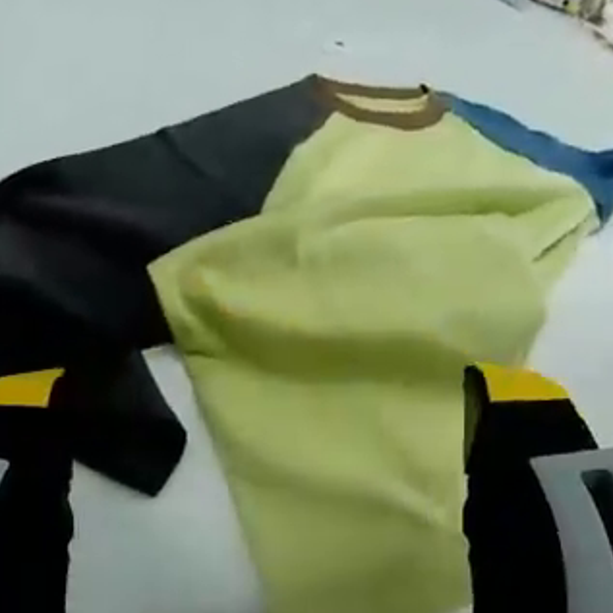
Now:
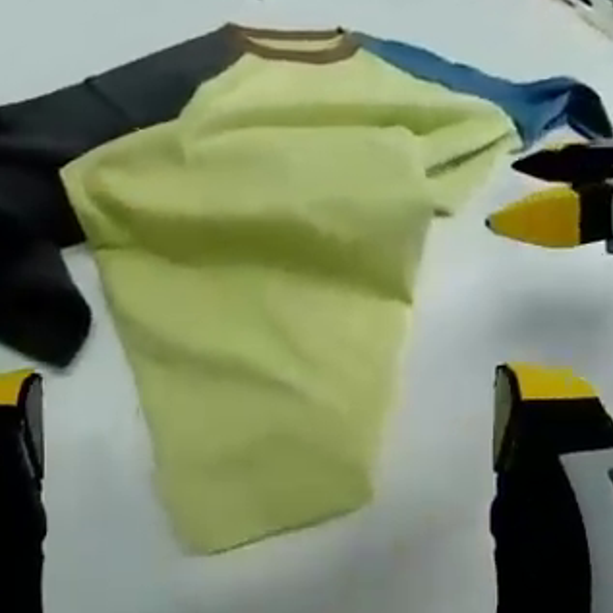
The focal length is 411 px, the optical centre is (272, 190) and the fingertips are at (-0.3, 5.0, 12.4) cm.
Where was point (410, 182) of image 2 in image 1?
[525, 290]
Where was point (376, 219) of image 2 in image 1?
[496, 330]
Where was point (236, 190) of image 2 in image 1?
[354, 297]
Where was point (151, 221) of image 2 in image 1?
[258, 330]
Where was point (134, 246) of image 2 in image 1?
[231, 355]
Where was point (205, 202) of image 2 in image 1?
[320, 308]
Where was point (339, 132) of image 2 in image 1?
[449, 221]
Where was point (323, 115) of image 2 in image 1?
[428, 197]
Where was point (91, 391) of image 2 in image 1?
[186, 518]
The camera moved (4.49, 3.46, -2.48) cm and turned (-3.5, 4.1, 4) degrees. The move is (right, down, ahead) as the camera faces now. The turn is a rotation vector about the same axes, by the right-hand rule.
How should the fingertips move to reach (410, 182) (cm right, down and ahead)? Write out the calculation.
Same point in image 1: (525, 290)
Lens distortion: too large to triangulate
Estimated depth ≈ 20.6 cm
Right of the camera ≈ 7.2 cm
Down from the camera ≈ -0.4 cm
Offset = (right, down, depth) − fingertips = (7.2, -0.4, 20.6) − (-0.3, 5.0, 12.4) = (7.5, -5.4, 8.2) cm
Between the fingers? no
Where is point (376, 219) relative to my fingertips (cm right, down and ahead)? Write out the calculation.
Same point in image 1: (496, 330)
Lens distortion: too large to triangulate
Estimated depth ≈ 19.5 cm
Right of the camera = (x − centre x) × depth ÷ focal length = (376 − 272) × 19.5 ÷ 411 = 4.9 cm
Down from the camera = (y − centre y) × depth ÷ focal length = (219 − 190) × 19.5 ÷ 411 = 1.4 cm
Offset = (right, down, depth) − fingertips = (4.9, 1.4, 19.5) − (-0.3, 5.0, 12.4) = (5.2, -3.6, 7.1) cm
Between the fingers? no
